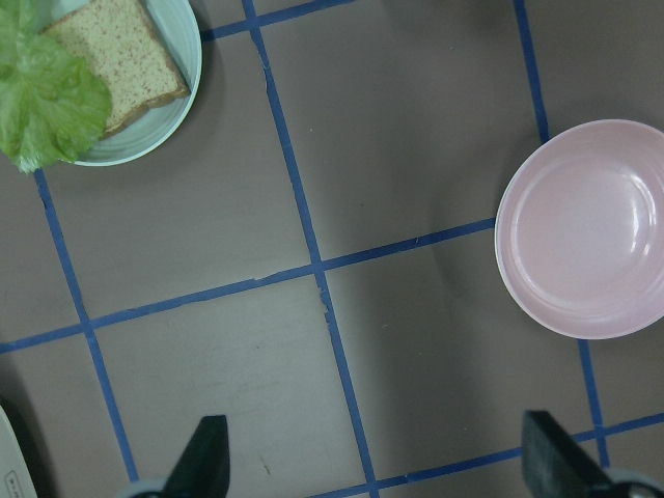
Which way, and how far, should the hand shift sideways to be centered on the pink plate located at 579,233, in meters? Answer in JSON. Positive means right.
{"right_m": 0.233}
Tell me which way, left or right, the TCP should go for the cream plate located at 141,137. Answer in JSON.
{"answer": "left"}
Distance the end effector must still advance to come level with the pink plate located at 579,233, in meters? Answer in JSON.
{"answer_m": 0.326}
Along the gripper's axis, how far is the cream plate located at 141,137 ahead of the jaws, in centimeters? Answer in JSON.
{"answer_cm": 30.4}
